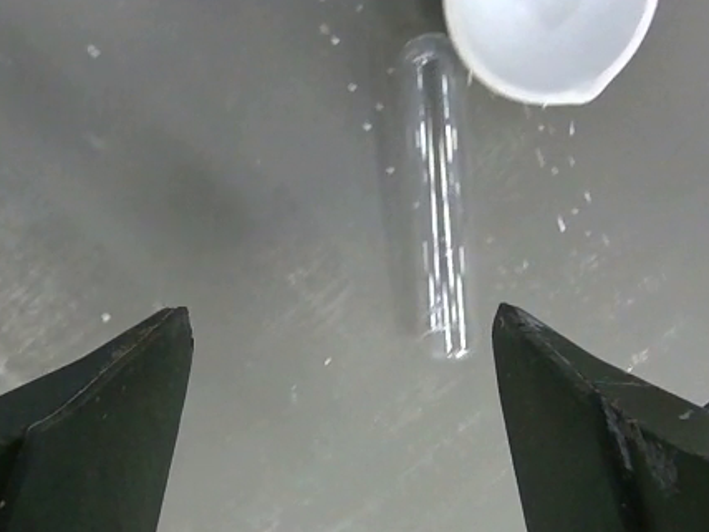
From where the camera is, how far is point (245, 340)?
0.211 m

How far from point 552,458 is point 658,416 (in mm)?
27

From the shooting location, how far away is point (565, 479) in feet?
0.335

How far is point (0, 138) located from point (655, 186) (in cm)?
21.0

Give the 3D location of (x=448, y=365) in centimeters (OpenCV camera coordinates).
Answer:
(3.3, 3.5, 23.4)

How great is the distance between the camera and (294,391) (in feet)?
0.728

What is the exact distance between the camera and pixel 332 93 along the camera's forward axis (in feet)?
0.620

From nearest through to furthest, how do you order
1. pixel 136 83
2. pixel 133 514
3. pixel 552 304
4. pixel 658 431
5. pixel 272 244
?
1. pixel 658 431
2. pixel 133 514
3. pixel 136 83
4. pixel 272 244
5. pixel 552 304

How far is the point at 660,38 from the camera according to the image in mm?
209

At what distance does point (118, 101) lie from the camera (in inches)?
6.89

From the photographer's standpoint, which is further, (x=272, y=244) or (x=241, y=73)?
(x=272, y=244)

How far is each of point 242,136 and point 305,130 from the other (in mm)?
19

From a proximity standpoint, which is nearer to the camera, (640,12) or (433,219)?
(640,12)

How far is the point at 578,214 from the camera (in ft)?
0.739

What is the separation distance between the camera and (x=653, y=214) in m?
0.233

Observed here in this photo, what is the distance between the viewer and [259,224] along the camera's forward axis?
0.198 m

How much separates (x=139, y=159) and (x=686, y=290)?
0.667 ft

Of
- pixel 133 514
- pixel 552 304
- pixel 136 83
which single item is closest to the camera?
pixel 133 514

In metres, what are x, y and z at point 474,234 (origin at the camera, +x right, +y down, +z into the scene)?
(0.040, -0.011, 0.218)

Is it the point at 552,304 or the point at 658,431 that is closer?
the point at 658,431

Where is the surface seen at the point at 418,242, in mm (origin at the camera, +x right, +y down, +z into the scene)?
(21, -8, 214)

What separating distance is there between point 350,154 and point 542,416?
0.109 m

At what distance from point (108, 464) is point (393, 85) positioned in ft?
0.445
